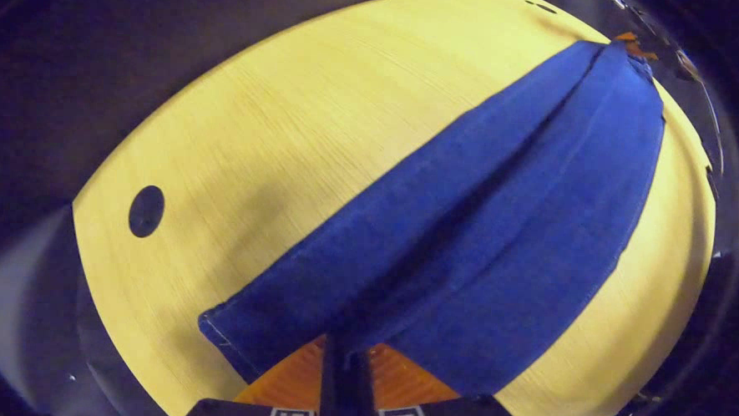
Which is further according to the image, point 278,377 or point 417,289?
point 417,289

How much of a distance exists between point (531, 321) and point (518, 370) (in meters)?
0.04

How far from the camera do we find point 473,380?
0.386ft

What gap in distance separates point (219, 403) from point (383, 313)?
9.8 centimetres

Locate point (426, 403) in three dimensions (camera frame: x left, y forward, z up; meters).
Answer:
(-0.022, 0.066, -0.074)

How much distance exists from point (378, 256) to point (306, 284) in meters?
0.05

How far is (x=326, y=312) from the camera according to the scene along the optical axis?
0.456 feet

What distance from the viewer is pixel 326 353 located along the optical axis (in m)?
0.11

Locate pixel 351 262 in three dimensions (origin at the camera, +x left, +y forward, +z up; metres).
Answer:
(0.010, 0.146, -0.035)

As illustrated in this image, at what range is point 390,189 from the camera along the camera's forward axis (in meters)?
0.15

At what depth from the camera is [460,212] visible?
14.8 cm

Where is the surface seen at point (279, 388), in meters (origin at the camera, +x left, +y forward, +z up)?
(0.031, 0.073, -0.075)

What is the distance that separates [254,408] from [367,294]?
3.67 inches

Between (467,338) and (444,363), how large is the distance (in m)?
0.02

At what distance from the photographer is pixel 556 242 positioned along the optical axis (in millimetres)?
136

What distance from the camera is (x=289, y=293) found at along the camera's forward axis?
0.14 meters

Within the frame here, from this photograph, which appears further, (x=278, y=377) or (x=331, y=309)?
(x=331, y=309)

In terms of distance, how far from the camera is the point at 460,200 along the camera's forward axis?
5.90 inches

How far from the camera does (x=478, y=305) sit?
13.0cm

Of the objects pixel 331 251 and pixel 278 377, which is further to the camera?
pixel 331 251

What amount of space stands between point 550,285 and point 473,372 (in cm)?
7.4
